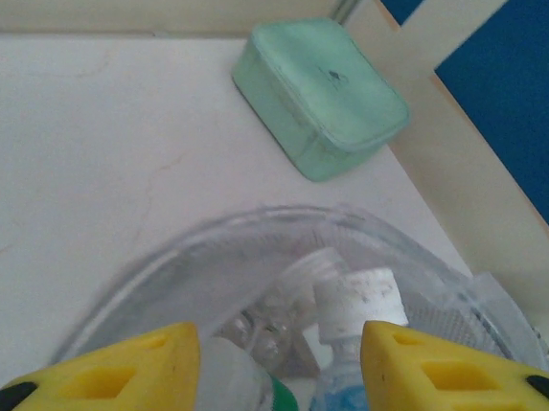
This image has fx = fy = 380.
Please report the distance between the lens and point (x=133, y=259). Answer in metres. 0.42 m.
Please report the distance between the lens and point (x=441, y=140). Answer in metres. 0.72 m.
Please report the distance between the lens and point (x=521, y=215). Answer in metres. 0.65 m.
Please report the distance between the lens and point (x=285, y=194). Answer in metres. 0.57 m.
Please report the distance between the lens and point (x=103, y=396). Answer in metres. 0.07 m.
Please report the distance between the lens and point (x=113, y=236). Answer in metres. 0.42 m.
